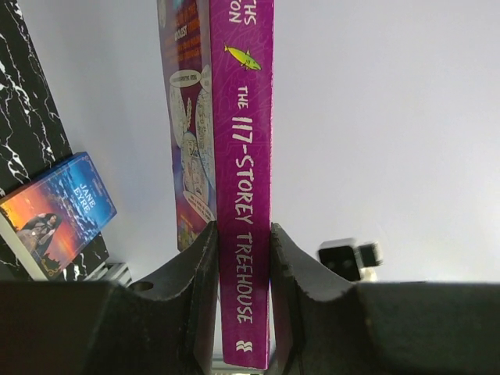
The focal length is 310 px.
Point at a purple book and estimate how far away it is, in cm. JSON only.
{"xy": [240, 23], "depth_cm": 10.4}
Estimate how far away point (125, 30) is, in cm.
53.3
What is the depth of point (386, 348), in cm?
3.2
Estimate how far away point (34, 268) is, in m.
0.47
